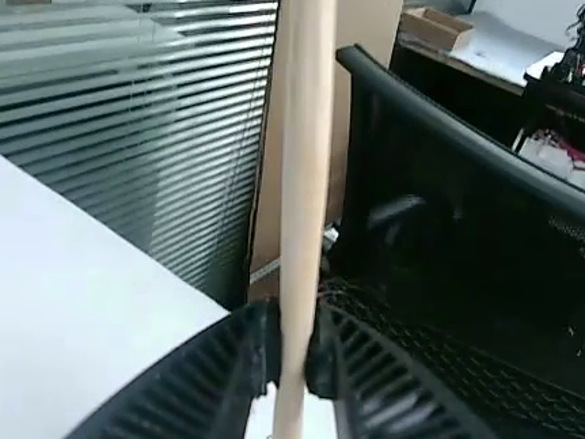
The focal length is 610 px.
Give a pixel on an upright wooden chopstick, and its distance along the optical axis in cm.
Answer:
[307, 150], 12.0 cm

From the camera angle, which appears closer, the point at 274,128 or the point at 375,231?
the point at 375,231

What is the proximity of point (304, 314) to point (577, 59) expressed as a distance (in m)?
1.287

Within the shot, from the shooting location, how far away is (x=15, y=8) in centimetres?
71.9

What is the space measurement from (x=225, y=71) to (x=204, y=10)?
0.125 metres

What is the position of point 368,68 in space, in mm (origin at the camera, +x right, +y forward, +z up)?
(76, 605, 150)

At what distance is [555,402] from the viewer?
632 millimetres

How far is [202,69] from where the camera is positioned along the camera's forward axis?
3.317ft

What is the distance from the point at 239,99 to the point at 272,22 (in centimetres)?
14.9

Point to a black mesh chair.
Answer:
[521,299]

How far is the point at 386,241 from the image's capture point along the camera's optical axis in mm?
701

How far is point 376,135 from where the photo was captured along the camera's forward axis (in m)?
0.637

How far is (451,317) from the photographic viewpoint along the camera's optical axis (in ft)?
2.197

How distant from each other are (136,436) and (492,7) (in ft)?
8.325

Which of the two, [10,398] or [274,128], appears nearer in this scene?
[10,398]

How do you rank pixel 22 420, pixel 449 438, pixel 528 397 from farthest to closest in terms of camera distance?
1. pixel 528 397
2. pixel 22 420
3. pixel 449 438

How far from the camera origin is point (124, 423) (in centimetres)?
9.5

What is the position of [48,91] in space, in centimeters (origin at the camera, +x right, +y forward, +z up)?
(-31.2, 79.8, 16.3)

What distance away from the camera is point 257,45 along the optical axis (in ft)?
3.585
